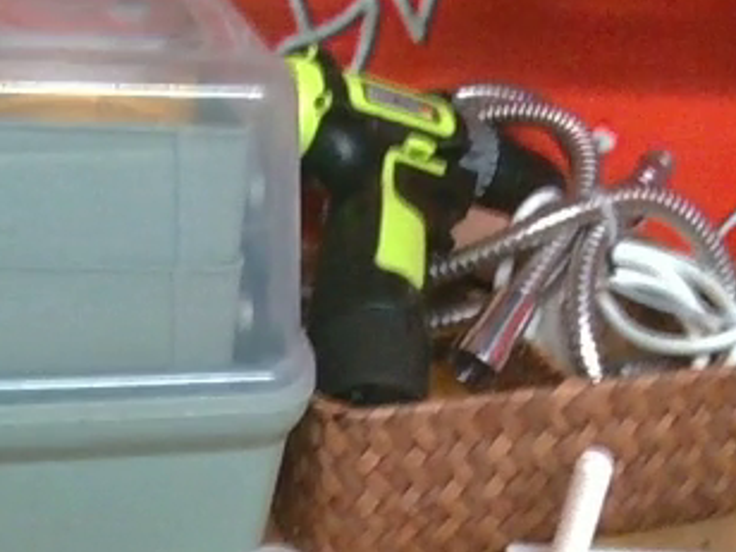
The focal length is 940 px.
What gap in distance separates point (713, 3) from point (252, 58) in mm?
357

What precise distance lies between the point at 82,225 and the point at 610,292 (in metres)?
0.286

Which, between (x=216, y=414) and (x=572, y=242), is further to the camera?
(x=572, y=242)

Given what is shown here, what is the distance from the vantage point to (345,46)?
1.707 ft

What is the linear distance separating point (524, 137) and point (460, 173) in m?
0.063

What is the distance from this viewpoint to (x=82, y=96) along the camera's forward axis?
271mm

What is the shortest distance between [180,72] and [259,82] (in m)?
0.024

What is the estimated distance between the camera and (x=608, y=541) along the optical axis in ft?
1.414

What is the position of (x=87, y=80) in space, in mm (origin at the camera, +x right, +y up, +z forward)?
(-82, 57, 274)

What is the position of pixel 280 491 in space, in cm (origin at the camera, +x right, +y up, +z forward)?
(-3.8, -9.4, 40.1)

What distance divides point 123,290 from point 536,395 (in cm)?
17.2

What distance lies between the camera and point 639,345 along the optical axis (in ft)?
1.503

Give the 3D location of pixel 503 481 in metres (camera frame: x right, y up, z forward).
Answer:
(0.055, -0.085, 0.385)

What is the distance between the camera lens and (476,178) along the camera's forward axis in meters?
0.491

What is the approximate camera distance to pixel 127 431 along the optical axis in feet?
0.952

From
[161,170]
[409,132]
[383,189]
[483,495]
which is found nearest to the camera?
[161,170]

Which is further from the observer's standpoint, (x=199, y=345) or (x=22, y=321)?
(x=199, y=345)

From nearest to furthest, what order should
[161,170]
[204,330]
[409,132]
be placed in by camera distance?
[161,170] < [204,330] < [409,132]

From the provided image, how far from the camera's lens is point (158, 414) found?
0.289 metres

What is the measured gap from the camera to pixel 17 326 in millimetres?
285

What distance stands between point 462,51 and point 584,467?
267mm

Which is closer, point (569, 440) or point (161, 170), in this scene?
point (161, 170)

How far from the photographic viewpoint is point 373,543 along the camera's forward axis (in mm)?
373
